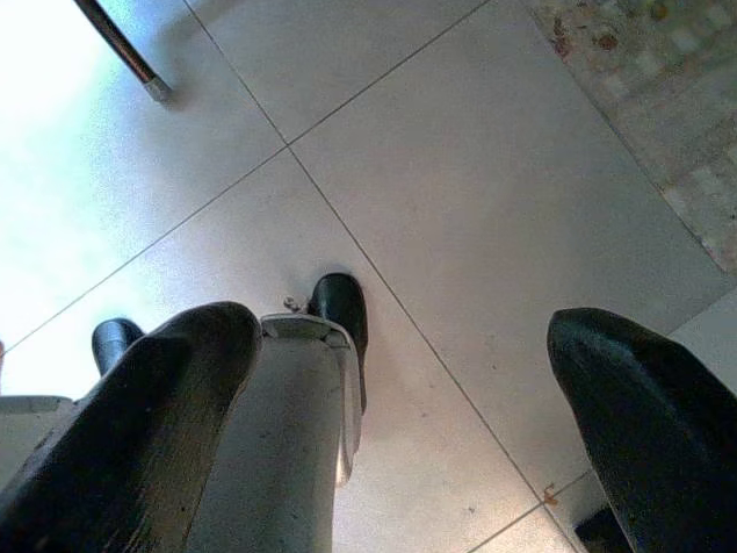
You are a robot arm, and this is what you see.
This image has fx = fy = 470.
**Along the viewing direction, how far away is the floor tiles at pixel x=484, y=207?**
I'd say 59.9 centimeters.

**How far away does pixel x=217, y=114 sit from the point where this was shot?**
I'd say 60.2 centimeters.

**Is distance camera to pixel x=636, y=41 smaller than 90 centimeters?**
Yes

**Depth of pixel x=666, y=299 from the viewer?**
It's roughly 59.4 centimeters from the lens.

